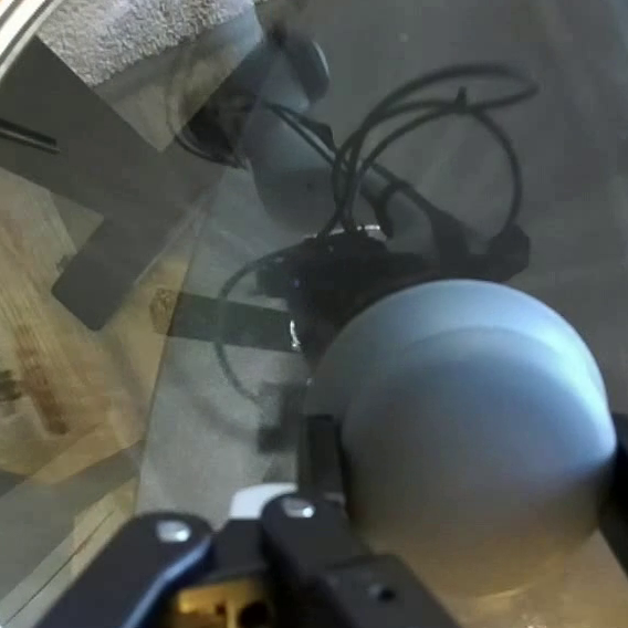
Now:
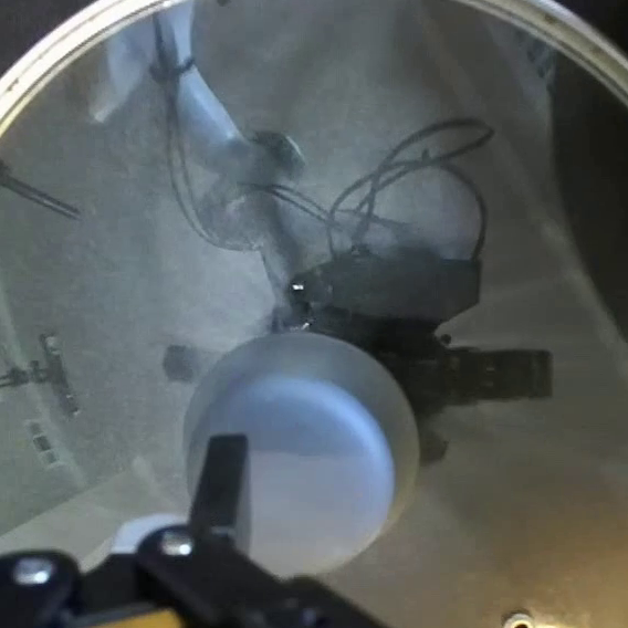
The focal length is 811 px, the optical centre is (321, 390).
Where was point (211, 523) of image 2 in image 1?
on the gripper
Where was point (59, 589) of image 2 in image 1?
on the gripper
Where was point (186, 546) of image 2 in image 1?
on the gripper
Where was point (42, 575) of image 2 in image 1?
on the gripper
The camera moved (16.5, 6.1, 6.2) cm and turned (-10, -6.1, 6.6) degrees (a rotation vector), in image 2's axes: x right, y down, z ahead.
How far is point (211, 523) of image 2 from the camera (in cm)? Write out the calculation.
In image 1: it moves with the camera, so can't triangulate
Depth by eye ≈ 12.5 cm
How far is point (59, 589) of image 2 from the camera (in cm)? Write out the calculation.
In image 1: it moves with the camera, so can't triangulate
Depth by eye ≈ 10.5 cm
